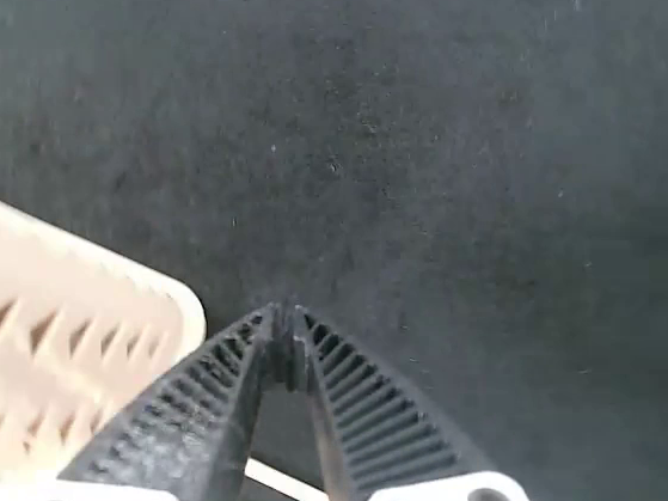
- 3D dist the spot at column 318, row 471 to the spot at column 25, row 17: 26 cm.
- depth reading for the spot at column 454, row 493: 8 cm.
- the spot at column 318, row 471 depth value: 20 cm.
